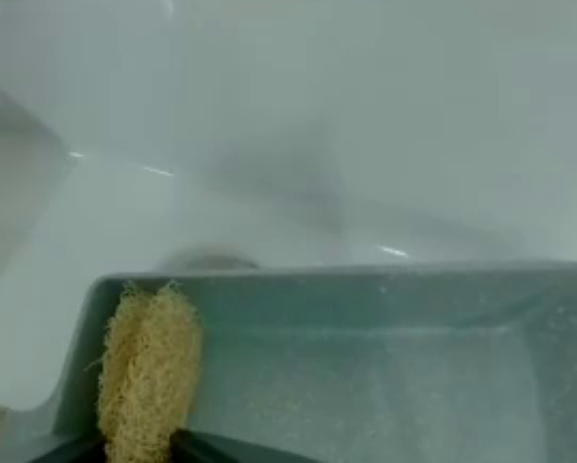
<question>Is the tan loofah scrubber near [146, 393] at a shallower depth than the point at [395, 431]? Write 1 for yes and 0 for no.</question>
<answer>1</answer>
